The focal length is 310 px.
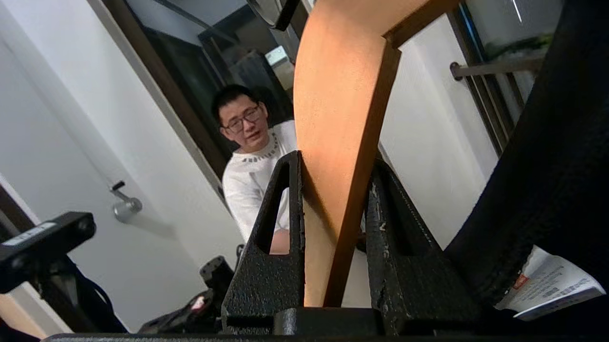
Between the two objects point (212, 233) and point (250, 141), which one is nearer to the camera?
point (250, 141)

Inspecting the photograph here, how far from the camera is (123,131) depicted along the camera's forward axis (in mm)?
1359

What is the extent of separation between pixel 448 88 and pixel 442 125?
0.162 m

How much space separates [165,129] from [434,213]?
4.354 ft

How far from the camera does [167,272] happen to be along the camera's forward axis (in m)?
1.376

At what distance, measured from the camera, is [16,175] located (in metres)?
0.964

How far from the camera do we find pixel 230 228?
1.505m

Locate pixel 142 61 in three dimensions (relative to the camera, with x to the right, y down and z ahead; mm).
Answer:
(-719, -495, 1353)

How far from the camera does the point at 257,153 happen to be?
3.949 ft

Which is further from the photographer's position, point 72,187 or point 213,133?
point 213,133

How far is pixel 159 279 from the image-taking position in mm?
1319

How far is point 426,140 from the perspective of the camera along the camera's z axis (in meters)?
1.391

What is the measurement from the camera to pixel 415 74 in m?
1.309

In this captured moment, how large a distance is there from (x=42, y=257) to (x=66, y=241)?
25 mm

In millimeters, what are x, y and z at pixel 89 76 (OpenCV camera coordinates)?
(-911, -409, 1291)

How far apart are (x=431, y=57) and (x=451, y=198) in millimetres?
660

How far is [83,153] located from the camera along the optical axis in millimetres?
1221

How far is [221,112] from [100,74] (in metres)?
0.622

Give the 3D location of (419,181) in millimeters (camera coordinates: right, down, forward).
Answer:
(541, 41, 1445)

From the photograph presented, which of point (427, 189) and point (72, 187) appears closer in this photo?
point (72, 187)

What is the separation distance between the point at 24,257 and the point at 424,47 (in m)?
1.405
